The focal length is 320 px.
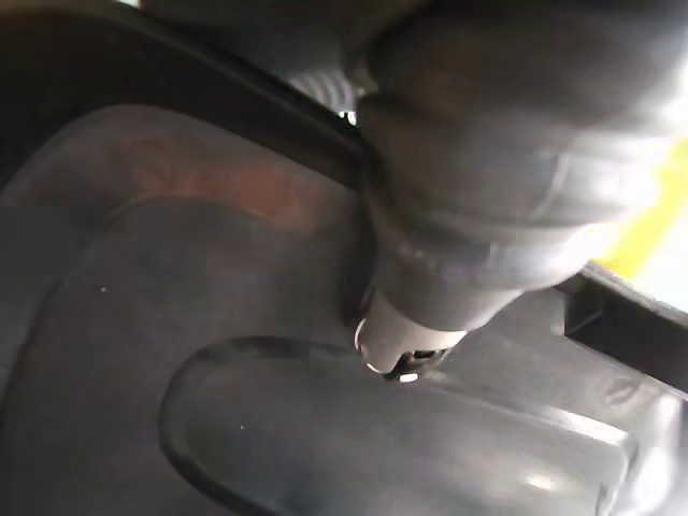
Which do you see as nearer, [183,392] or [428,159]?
[428,159]

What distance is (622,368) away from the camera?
5.81 inches

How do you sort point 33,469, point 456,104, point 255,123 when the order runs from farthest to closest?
1. point 33,469
2. point 255,123
3. point 456,104

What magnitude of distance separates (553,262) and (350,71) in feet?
0.21

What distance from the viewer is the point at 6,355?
0.12 metres

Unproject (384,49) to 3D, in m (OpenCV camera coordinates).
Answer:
(0.006, -0.044, 0.065)

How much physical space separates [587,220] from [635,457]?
17.9 centimetres

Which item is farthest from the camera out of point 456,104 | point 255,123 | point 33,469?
point 33,469

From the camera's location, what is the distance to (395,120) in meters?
0.07

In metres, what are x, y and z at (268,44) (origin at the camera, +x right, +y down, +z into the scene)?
(-0.027, -0.071, 0.103)

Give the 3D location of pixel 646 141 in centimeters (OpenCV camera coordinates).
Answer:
(5.4, -2.3, 5.8)

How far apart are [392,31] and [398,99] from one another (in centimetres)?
1.2

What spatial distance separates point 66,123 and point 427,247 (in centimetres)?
11.5

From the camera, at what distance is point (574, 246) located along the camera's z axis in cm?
7.4

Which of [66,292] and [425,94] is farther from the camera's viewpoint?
[66,292]

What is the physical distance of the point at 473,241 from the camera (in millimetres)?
74

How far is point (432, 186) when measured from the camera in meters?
0.07

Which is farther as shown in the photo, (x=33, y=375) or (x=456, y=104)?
(x=33, y=375)

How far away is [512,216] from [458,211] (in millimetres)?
11

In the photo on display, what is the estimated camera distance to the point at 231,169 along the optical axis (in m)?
0.11

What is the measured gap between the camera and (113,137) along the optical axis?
104 mm

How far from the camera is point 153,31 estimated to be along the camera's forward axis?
0.09 m

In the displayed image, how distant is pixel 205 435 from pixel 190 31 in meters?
0.15
